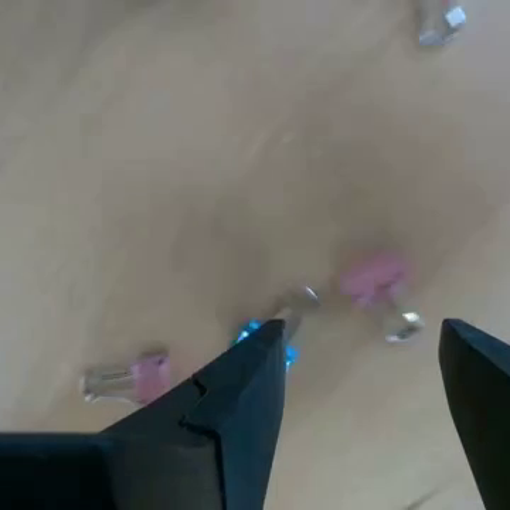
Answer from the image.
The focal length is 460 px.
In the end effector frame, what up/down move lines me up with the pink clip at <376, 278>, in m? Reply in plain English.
To bring the jaws onto the pink clip at <376, 278> vertically in the wrist view, the gripper should travel 0.009 metres up.

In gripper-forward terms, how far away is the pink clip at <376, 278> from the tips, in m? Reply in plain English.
In the pointing direction, the distance still to close between the jaws and the pink clip at <376, 278> is 0.016 metres.

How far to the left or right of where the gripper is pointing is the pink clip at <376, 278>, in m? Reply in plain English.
To be in line with the pink clip at <376, 278>, the fingertips should slide 0.007 metres right.

